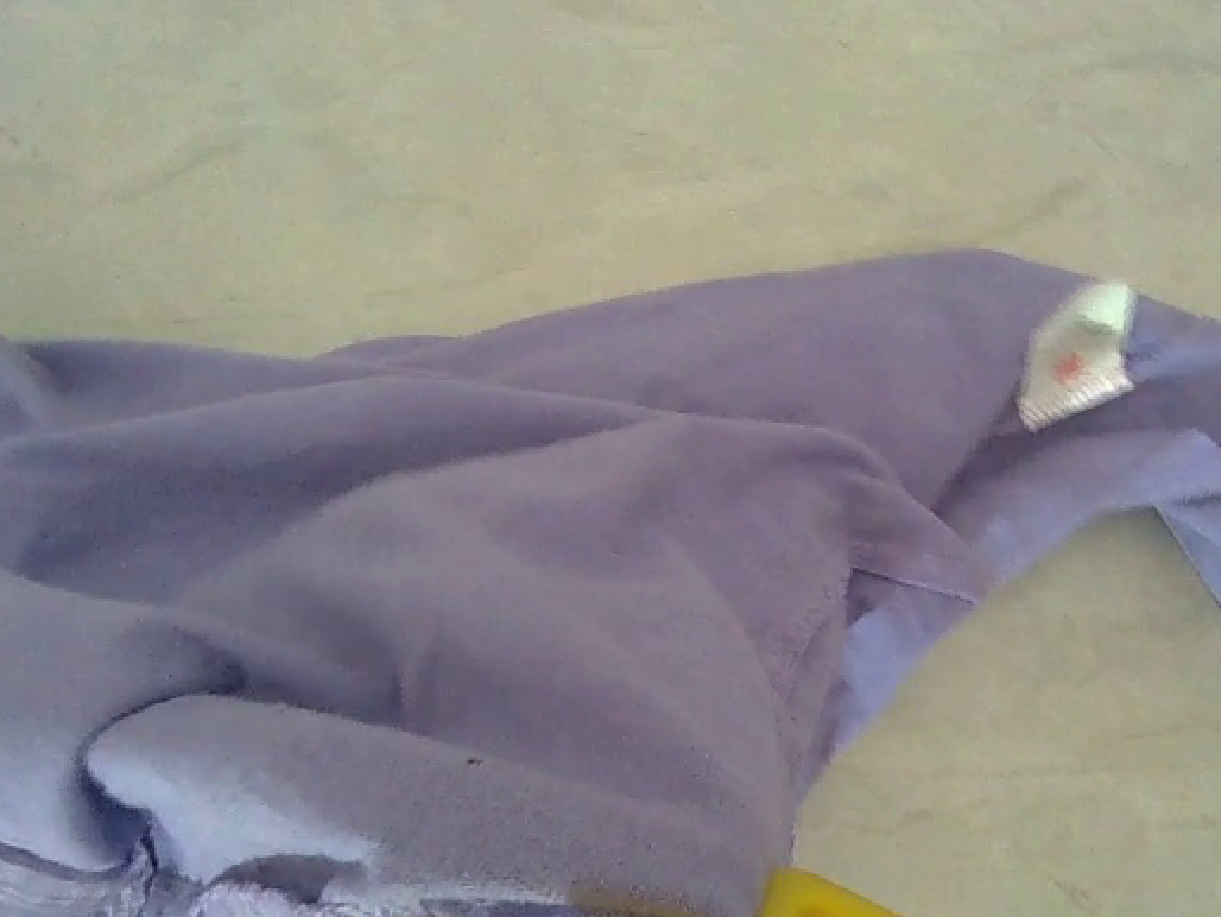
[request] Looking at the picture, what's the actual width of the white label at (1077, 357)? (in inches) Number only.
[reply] 1.0
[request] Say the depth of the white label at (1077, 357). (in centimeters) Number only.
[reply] 25.6
